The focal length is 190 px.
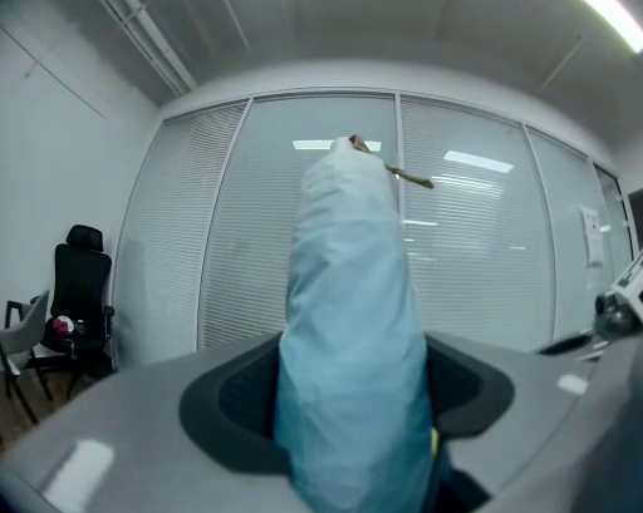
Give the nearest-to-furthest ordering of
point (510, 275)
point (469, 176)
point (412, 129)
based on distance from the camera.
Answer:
point (510, 275) → point (469, 176) → point (412, 129)

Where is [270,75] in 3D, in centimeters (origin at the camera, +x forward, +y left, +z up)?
(119.5, 48.5, 151.2)

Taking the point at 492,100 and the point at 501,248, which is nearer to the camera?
the point at 501,248

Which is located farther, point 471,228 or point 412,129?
point 412,129

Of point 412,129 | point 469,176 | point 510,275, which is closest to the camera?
point 510,275

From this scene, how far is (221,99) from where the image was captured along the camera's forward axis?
1.221 metres

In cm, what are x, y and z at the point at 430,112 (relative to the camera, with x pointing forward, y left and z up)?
(95.4, -72.7, 99.4)

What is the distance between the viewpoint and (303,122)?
3.541ft

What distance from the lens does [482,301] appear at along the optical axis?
2.562 ft

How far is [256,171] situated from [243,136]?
0.354m

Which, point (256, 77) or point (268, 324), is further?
point (256, 77)

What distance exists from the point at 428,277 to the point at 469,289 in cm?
23.8

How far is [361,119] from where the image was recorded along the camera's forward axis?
101.9 cm

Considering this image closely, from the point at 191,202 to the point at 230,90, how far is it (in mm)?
1077

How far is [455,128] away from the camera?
0.911 metres

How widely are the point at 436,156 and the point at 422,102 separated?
0.500 metres

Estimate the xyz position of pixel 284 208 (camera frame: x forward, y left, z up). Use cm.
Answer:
(101.5, 20.6, 25.9)

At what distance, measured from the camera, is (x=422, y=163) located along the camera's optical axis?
922mm

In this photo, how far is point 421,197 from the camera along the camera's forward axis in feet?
2.957

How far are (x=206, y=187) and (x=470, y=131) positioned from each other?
6.015 feet

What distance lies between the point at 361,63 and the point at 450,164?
1.170 meters

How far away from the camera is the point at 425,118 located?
3.127ft

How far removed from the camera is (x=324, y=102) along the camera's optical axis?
3.550ft
